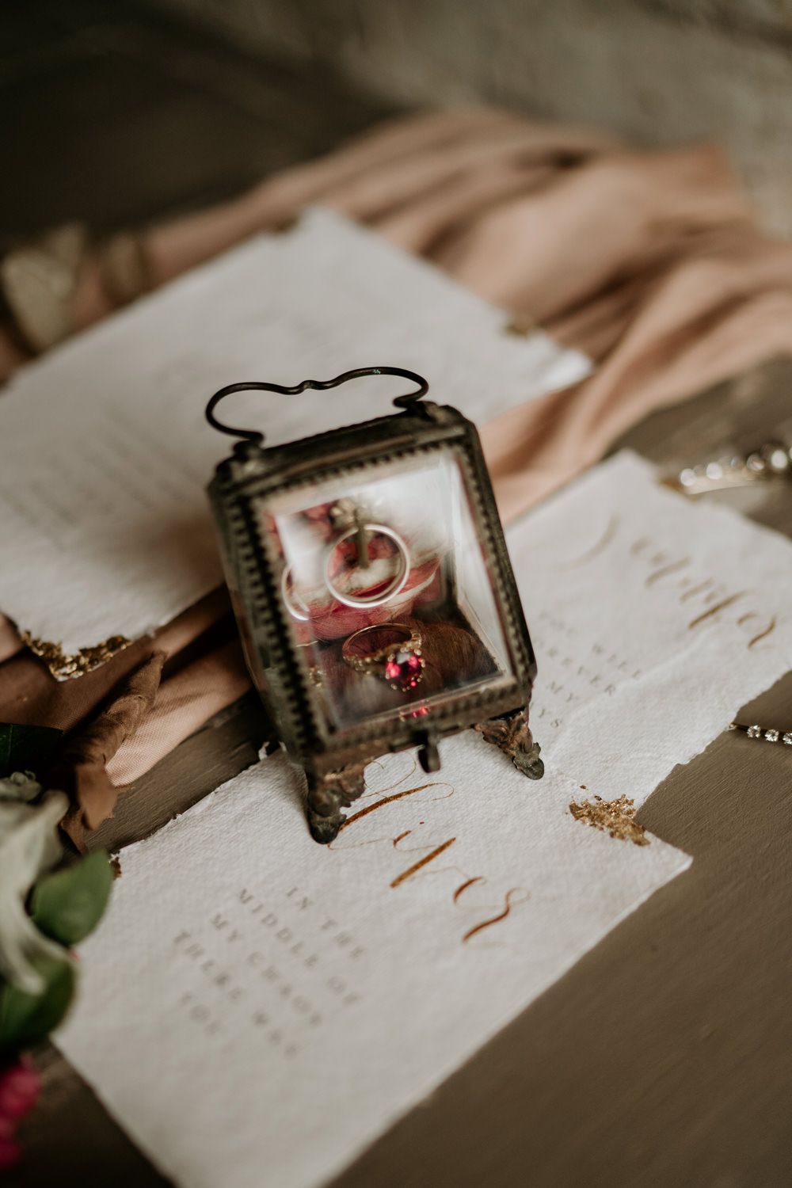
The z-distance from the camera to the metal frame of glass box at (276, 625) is 29.4 cm.
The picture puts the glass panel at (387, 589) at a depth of 32.0 cm.
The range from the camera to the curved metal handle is 30.5 cm.
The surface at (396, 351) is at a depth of 43.6 cm.
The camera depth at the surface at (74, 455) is 41.2 cm.
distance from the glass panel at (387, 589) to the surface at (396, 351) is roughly 13.9 cm
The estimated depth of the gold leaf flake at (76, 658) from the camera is 35.0 cm.
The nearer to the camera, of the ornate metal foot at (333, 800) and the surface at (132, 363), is the ornate metal foot at (333, 800).
